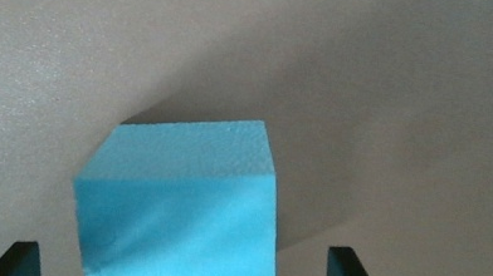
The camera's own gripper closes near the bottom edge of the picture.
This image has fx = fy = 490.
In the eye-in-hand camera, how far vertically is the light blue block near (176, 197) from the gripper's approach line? up 3.2 cm
